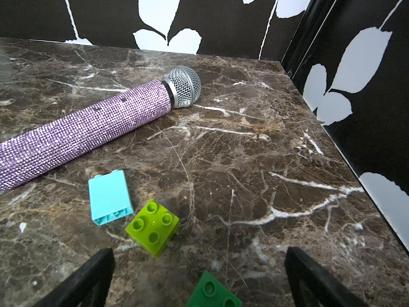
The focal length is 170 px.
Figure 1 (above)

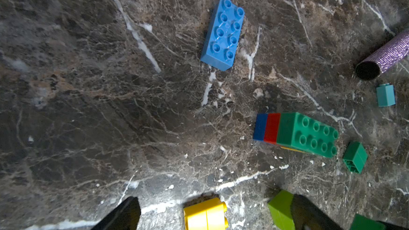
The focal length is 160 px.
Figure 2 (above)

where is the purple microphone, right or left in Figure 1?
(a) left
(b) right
a
